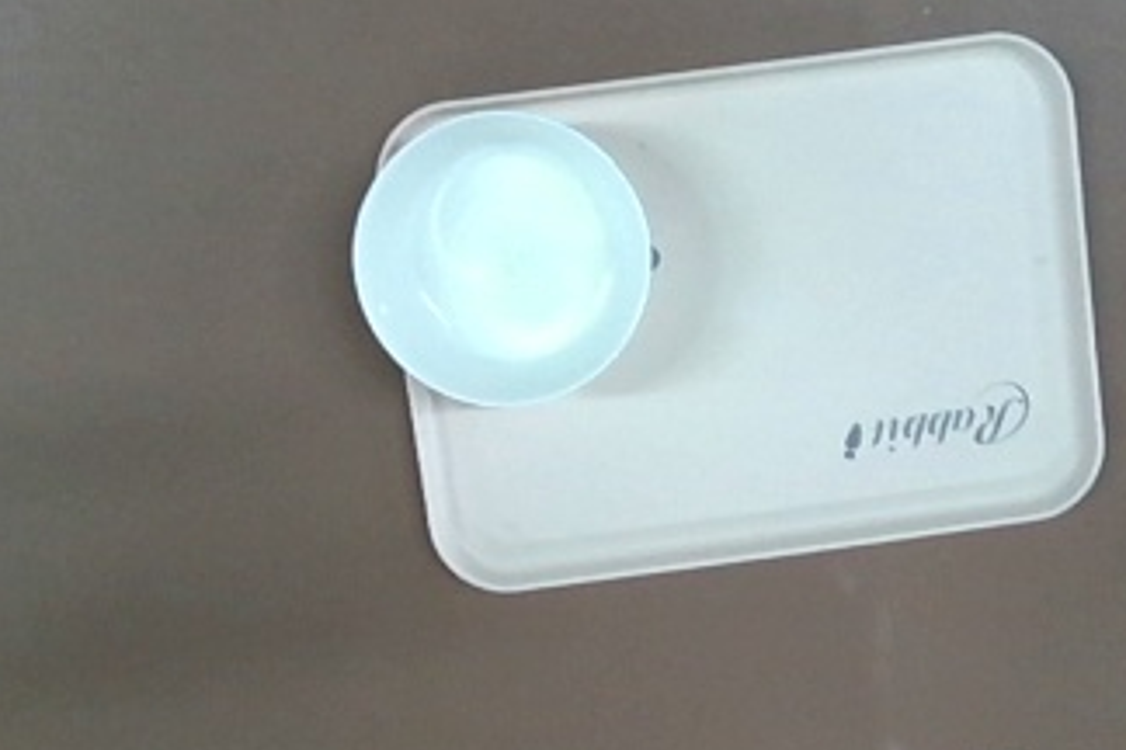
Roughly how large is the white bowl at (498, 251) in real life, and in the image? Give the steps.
True span ≈ 12.0 cm
Edges: (352, 258), (651, 258)
Apparent span = 651 − 352 = 299 px
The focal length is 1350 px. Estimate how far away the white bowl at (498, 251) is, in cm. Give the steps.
Depth = focal length × true span ÷ apparent span = 1350 × 12.0 ÷ 299 = 54.2 cm
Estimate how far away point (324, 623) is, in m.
0.609
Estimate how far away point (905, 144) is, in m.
0.595
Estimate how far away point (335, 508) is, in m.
0.604
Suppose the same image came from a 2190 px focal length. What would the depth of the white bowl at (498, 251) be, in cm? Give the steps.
Depth = focal length × true span ÷ apparent span = 2190 × 12.0 ÷ 299 = 87.9 cm
